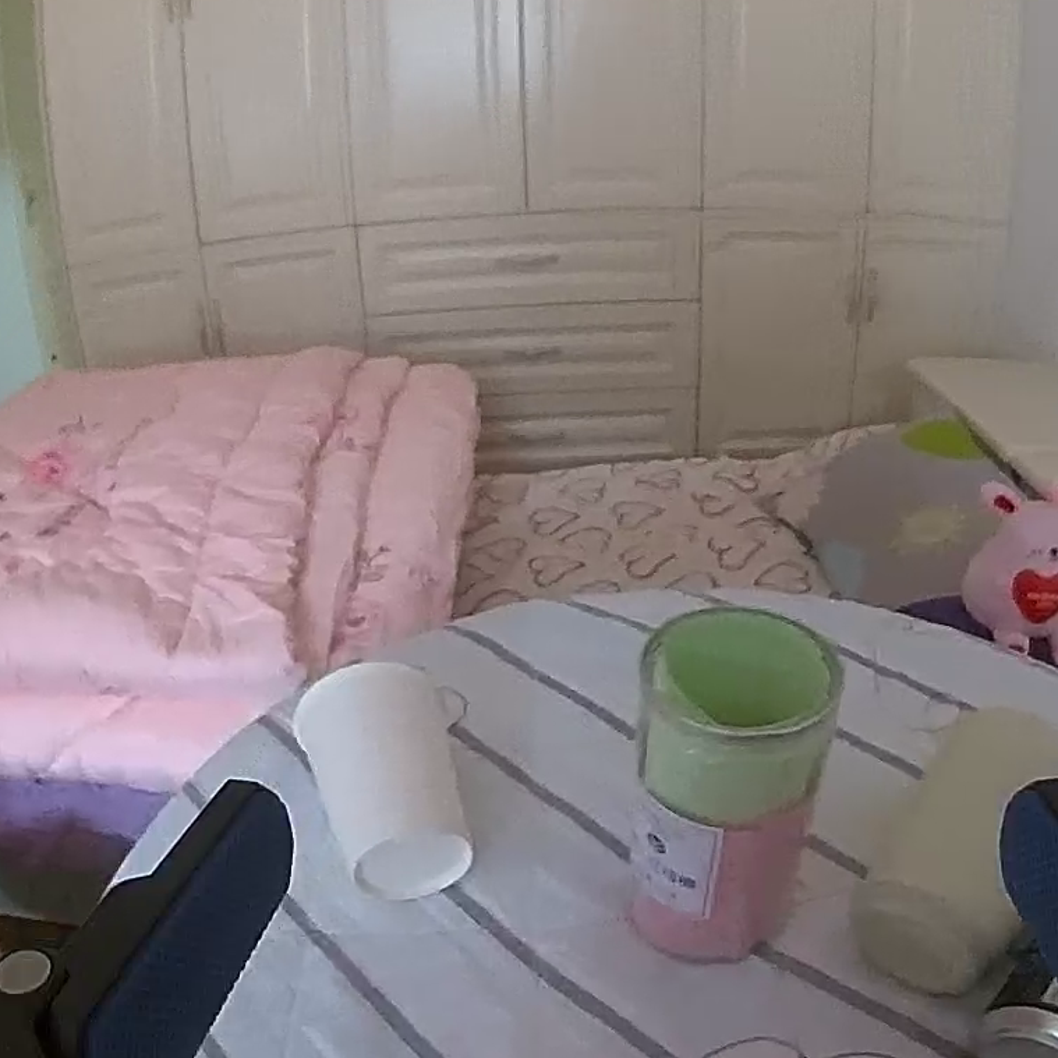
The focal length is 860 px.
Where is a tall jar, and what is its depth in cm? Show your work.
Location: (740, 689)
Edges: (641, 780), (815, 789)
Apparent size = sqrt((815 - 641)^2 + (789 - 780)^2) = 174 px
Real size ≈ 5.9 cm
Distance = focal length * real size / apparent size = 860 * 5.9 / 174 = 29.2 cm
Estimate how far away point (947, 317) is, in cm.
204.4
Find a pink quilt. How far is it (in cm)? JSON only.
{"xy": [137, 556], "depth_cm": 88.7}
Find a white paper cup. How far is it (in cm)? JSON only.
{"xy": [368, 726], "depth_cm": 34.6}
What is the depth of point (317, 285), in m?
1.86
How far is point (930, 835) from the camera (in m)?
0.30
